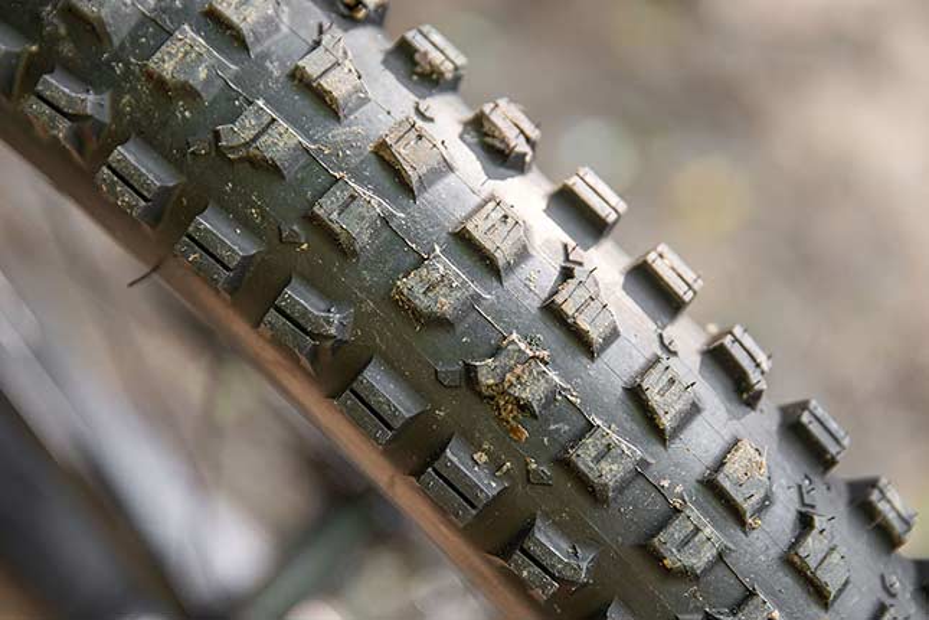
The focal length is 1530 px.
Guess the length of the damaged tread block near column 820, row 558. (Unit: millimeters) Around 16 millimeters.
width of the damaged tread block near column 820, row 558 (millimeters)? Around 8 millimeters.
